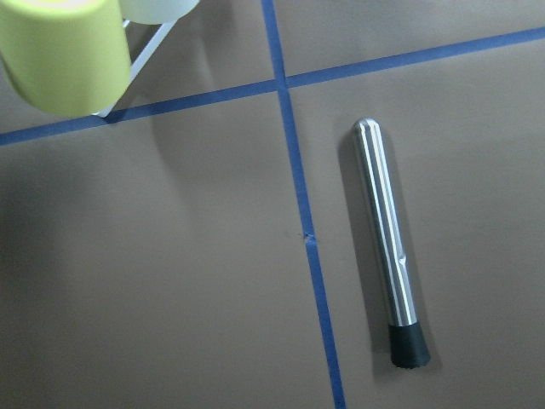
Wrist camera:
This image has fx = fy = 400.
Compute the depth of the spot at pixel (109,221) in camera coordinates. Use cm. Use a full sentence. -> The estimated depth of the spot at pixel (109,221) from the camera is 34.2 cm.
Find the distance between the spot at pixel (140,312) and the camera. Use cm. Use a full sentence. -> In camera coordinates, the spot at pixel (140,312) has a depth of 34.7 cm.
What's the camera depth reading for the spot at pixel (496,49), in cm? Use a full sentence. -> The spot at pixel (496,49) has a depth from the camera of 33.0 cm.
Quick one: depth of the spot at pixel (91,356), in cm? Use a full sentence. -> The range from the camera to the spot at pixel (91,356) is 35.0 cm.
depth from camera for the spot at pixel (300,110)
Use cm. Use a full sentence. -> The range from the camera to the spot at pixel (300,110) is 33.4 cm.
Judge whether the spot at pixel (364,160) lies more than 40 cm away from the camera. Reply YES or NO. -> NO.
